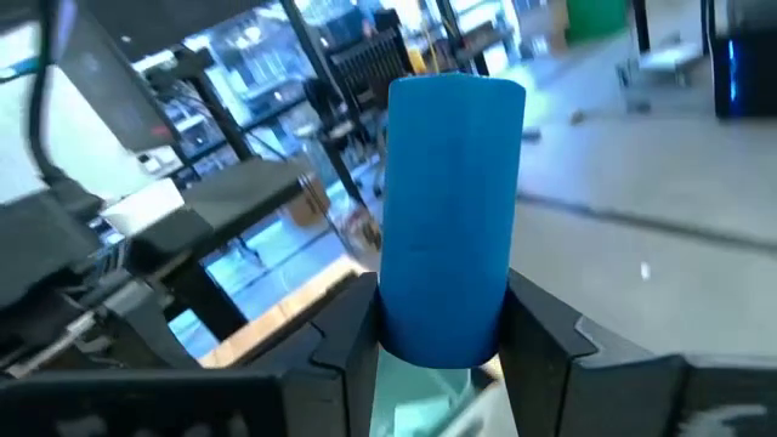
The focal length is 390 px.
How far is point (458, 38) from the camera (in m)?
2.744
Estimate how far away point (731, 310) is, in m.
1.361
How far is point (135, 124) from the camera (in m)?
1.129
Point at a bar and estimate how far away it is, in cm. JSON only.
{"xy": [452, 182], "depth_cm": 8.0}
